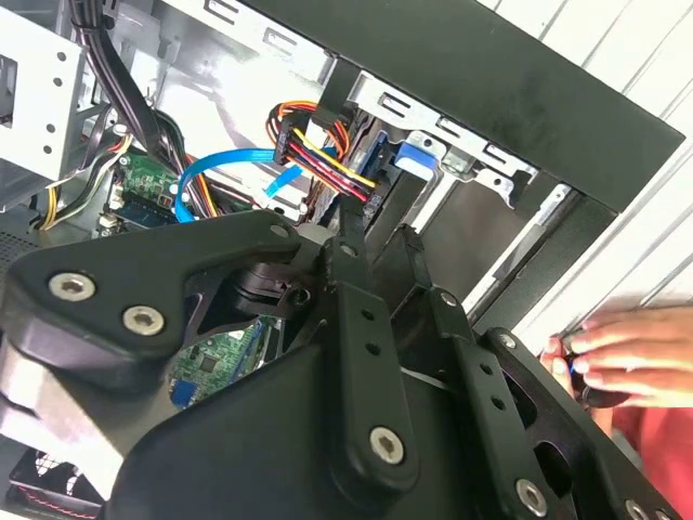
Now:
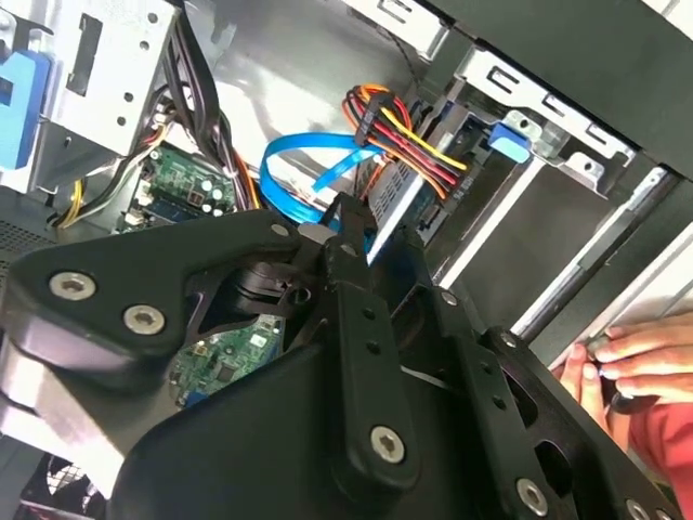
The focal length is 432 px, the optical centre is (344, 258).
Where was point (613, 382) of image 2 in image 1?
[581, 376]
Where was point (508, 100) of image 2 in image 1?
[402, 123]
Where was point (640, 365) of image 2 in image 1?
[609, 358]
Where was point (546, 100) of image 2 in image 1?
[440, 122]
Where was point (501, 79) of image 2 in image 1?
[393, 104]
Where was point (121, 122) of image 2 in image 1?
[48, 151]
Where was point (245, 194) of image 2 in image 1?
[201, 201]
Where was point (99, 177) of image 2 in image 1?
[73, 181]
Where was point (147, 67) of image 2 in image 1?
[63, 101]
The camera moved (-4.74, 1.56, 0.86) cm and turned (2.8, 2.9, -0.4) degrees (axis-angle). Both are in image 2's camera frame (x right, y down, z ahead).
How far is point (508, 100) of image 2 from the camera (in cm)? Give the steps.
Same point in image 1: (402, 123)
Lens distortion: small
Corrected for the turn = (402, 123) rotated by (-2.8, -2.9, 0.4) degrees = (380, 147)
Disparity in x = 380 - 508 = -128 px
Pixels from centre = 380 - 344 = 36 px
Depth = (focal length · move right - pixels from centre · move ahead) / disparity = (432 · (-4.74) - 36 · 0.86) / (-128) = (-2047.68 - 30.96) / (-128) = -2078.64 / (-128) = 16.2 cm
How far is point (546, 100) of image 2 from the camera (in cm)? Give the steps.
Same point in image 1: (440, 122)
Lens distortion: small
Corrected for the turn = (440, 122) rotated by (-2.8, -2.9, 0.4) degrees = (417, 147)
Disparity in x = 417 - 546 = -129 px
Pixels from centre = 417 - 344 = 73 px
Depth = (focal length · move right - pixels from centre · move ahead) / disparity = (432 · (-4.74) - 73 · 0.86) / (-129) = (-2047.68 - 62.78) / (-129) = -2110.46 / (-129) = 16.4 cm
